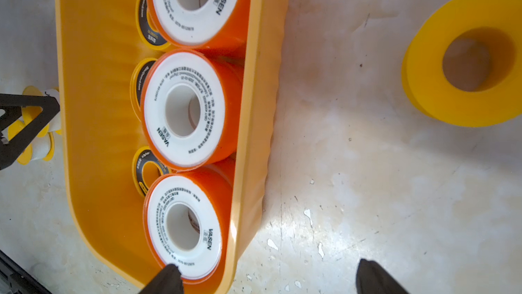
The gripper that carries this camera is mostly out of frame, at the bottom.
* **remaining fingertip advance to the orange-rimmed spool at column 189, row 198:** 65 mm
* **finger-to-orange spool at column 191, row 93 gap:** 116 mm
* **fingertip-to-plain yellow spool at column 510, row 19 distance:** 147 mm
